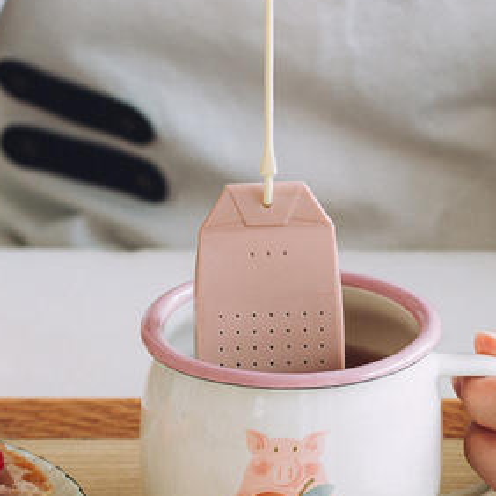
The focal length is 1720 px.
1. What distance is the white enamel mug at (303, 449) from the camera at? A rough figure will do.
around 482 mm
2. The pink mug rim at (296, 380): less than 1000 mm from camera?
yep
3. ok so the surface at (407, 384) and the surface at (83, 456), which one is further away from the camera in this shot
the surface at (83, 456)
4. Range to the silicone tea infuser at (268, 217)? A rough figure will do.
around 505 mm
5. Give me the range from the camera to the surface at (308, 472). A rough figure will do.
around 483 mm
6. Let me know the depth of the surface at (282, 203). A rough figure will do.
around 508 mm
